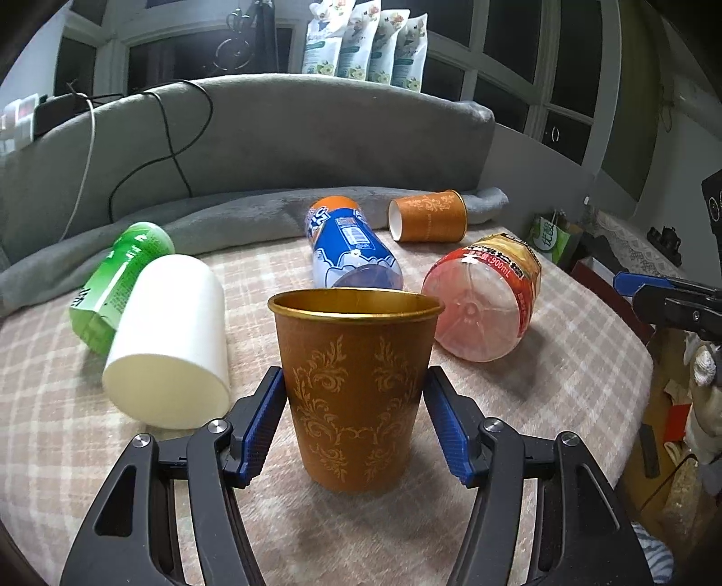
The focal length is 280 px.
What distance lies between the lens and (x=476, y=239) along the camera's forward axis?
38.6 centimetres

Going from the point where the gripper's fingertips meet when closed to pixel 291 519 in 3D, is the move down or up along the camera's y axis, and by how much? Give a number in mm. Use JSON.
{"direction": "down", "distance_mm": 76}

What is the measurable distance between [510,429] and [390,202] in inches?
12.72

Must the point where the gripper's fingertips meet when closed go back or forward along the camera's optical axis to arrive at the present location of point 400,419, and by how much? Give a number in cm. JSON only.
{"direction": "back", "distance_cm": 3.1}

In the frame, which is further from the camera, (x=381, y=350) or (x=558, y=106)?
(x=558, y=106)

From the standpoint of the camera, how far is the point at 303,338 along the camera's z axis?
8.7cm

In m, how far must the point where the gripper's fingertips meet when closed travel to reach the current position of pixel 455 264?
0.098

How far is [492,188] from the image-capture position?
43.9 cm

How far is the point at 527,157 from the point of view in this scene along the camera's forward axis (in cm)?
47.7

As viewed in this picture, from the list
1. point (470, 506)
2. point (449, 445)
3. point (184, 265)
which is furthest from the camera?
point (184, 265)

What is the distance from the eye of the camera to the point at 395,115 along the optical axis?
32.0cm

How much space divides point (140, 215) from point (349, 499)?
34.4cm

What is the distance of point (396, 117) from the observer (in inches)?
12.71

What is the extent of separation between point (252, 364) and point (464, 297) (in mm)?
153

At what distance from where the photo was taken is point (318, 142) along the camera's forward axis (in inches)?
12.06

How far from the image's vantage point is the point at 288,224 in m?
0.303

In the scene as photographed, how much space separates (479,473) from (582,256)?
990 millimetres

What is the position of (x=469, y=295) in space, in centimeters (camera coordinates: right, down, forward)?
(7.5, -0.3, 17.5)

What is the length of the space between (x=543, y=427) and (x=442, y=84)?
149.7cm

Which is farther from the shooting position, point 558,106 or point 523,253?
point 558,106

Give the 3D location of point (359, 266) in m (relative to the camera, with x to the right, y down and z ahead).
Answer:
(0.002, -0.022, 0.182)

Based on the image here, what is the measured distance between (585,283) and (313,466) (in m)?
0.806

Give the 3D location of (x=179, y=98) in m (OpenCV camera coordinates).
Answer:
(-0.191, -0.217, 0.193)

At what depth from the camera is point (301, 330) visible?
3.42 inches

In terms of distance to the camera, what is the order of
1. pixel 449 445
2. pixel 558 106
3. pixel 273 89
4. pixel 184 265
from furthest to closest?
pixel 558 106, pixel 273 89, pixel 184 265, pixel 449 445

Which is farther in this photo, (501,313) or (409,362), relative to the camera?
(501,313)

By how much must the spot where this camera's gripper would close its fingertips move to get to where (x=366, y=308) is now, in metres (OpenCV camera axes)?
(0.005, -0.031, 0.008)
